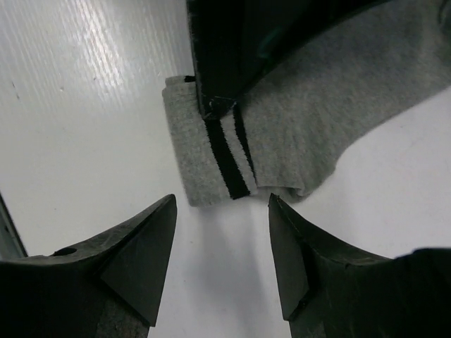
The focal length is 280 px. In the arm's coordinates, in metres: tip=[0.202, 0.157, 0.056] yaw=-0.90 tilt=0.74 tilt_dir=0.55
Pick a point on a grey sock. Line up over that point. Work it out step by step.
Grey sock: pixel (382, 61)
Going straight down, the gripper lands at: (218, 190)
Gap right in the image: about 0.119 m
Gap up in the image: about 0.087 m
Image right, in the arm's axes = (cos(yaw), sin(yaw)) = (cos(-0.90), sin(-0.90)) = (0.622, -0.783)
Image up, in the arm's axes = (-sin(yaw), cos(yaw)) = (0.783, 0.622)
Move = gap right * image right + gap up * image up = 0.119 * (0.622, -0.783) + 0.087 * (0.783, 0.622) = (0.142, -0.039) m
New position = tip + move = (0.202, 0.157) + (0.142, -0.039) = (0.344, 0.118) m
Length of the move = sqrt(0.142^2 + (-0.039)^2) = 0.147 m
Already lined up (within 0.02 m)? 0.147 >= 0.02, so no
